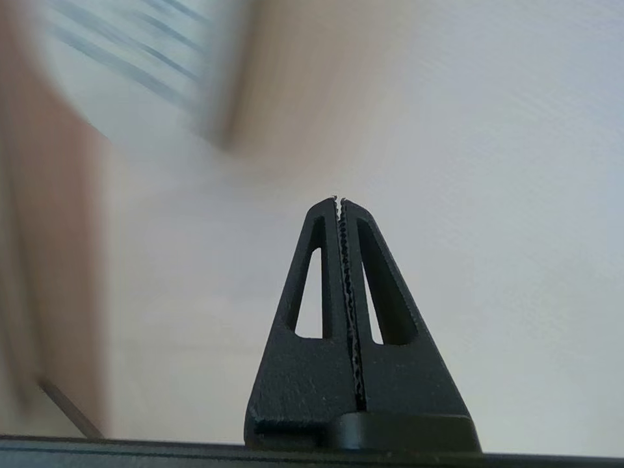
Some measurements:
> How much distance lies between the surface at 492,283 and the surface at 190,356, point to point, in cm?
21.1 cm
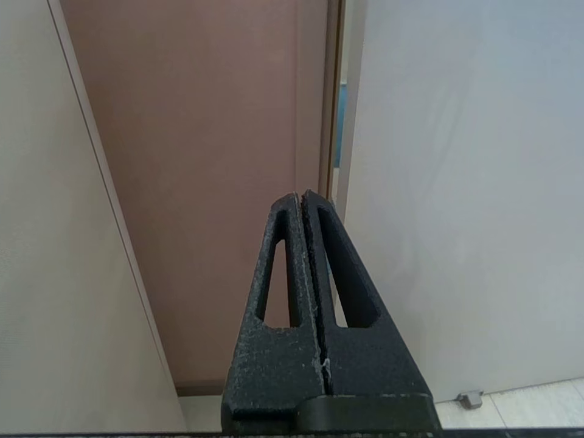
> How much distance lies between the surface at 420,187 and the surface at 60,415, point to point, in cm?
45.9 cm
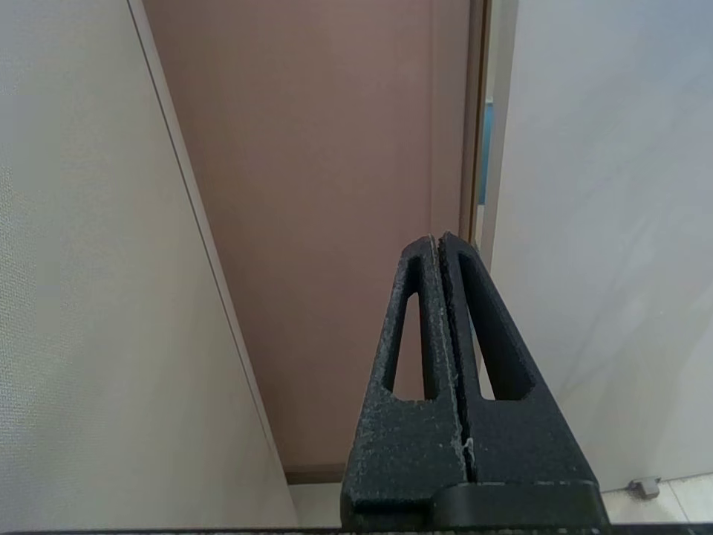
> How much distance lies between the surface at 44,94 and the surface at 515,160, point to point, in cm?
36.2 cm
